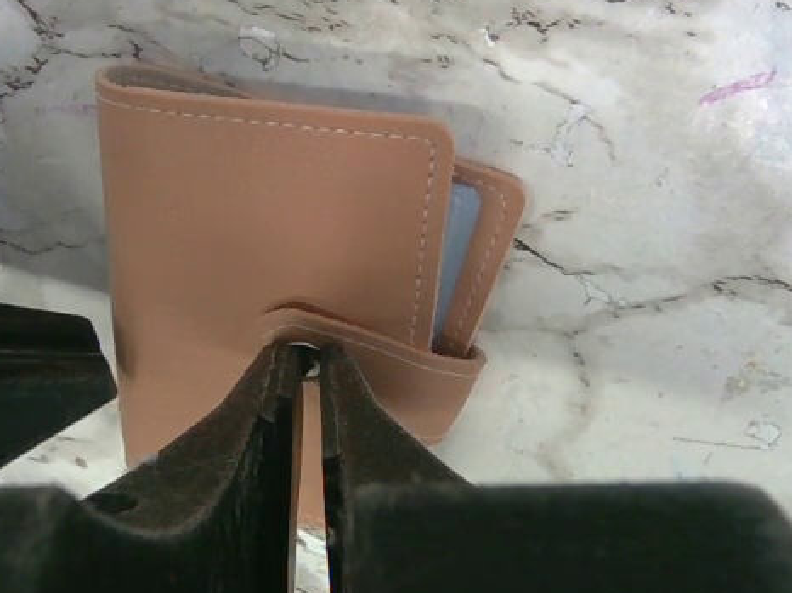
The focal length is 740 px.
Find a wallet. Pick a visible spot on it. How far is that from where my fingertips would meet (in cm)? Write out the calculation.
Where the fingertips would meet: at (310, 360), depth ≈ 14.9 cm
Wallet: at (310, 228), depth ≈ 13.9 cm
Ahead = object depth - fingertip depth = 13.9 - 14.9 = -1.0 cm
Right of the fingertips ≈ 0.0 cm
Down from the fingertips ≈ -2.6 cm
Straight-line distance = √(ahead² + right² + down²) = √((-1.0)² + 0.0² + (-2.6)²) = 2.8 cm
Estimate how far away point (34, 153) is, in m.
0.166
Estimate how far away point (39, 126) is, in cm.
16.1
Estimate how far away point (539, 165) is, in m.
0.135
